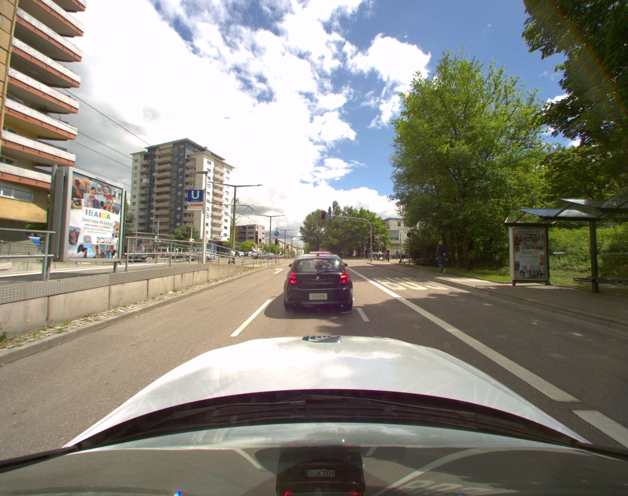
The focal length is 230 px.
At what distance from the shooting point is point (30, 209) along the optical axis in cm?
2170

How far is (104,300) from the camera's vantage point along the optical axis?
5331 millimetres

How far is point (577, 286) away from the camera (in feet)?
26.5

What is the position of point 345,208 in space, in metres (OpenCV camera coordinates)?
(8.19, -11.53, 71.98)

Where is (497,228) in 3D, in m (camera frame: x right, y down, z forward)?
(10.19, -1.02, 13.40)

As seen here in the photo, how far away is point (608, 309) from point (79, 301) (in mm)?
11235

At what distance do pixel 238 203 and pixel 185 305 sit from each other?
2454cm

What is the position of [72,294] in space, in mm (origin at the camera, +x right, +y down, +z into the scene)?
(-4874, 939, 4661)

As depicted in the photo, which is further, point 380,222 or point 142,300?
point 380,222

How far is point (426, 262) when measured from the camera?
66.4 feet

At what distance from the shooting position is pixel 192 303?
6.80 meters

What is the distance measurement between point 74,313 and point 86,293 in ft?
1.40

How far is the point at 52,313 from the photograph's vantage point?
14.0 ft

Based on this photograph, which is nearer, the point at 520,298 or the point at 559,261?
the point at 520,298

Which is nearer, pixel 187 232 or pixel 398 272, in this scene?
pixel 398 272

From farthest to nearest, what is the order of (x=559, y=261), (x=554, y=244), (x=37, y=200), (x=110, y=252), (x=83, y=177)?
(x=37, y=200) > (x=554, y=244) > (x=559, y=261) > (x=110, y=252) > (x=83, y=177)

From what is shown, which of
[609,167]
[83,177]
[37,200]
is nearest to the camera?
[83,177]

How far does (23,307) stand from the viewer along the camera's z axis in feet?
12.7

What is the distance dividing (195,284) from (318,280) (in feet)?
20.6

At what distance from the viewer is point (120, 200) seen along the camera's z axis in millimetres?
5833

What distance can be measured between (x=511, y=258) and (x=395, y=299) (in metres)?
5.63

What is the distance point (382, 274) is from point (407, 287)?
517 cm

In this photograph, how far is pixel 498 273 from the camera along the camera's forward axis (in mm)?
13042
